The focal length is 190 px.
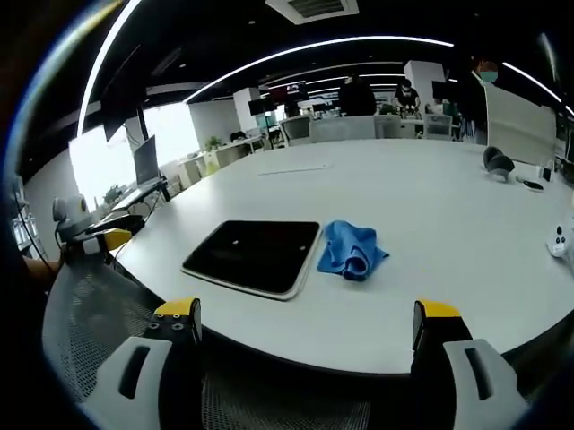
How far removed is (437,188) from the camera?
362 mm

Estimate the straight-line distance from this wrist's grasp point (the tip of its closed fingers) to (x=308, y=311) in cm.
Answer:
7.7

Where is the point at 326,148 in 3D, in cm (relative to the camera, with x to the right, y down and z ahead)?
(15.0, -37.9, 97.9)

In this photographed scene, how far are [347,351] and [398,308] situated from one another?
0.231 ft

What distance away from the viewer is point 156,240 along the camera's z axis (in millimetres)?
428

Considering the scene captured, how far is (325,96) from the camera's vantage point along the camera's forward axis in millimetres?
5203

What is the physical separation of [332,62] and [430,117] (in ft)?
12.345

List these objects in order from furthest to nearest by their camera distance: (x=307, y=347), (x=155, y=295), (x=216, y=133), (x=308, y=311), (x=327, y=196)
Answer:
(x=216, y=133)
(x=327, y=196)
(x=155, y=295)
(x=308, y=311)
(x=307, y=347)

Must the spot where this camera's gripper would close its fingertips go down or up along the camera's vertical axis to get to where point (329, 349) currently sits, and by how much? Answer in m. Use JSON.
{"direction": "down", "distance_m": 0.068}

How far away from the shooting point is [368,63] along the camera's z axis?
3.827 metres

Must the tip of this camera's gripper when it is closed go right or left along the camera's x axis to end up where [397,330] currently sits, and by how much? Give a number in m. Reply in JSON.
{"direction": "right", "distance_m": 0.085}

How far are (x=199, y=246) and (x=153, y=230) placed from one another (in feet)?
1.078

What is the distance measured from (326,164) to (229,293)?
1.899 ft

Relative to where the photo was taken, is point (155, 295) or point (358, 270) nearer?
point (358, 270)

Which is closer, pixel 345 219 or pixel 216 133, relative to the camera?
pixel 345 219

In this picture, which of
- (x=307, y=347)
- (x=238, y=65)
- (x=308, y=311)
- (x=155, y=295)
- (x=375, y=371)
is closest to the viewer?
(x=375, y=371)

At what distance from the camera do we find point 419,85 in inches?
122.92

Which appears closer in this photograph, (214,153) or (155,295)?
(155,295)

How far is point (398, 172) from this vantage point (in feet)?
1.601

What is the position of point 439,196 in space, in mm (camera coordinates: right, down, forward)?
(306, -46, 329)

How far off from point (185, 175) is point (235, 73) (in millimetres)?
3034

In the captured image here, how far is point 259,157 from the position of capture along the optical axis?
1.155m

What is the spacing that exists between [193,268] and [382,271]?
298 millimetres

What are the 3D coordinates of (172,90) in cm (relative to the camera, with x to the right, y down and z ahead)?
(-323.8, -326.3, 323.3)

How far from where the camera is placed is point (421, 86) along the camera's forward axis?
10.139 ft

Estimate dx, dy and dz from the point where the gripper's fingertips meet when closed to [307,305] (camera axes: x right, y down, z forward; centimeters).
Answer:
(-0.2, 4.4, 6.8)

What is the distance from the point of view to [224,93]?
5301 mm
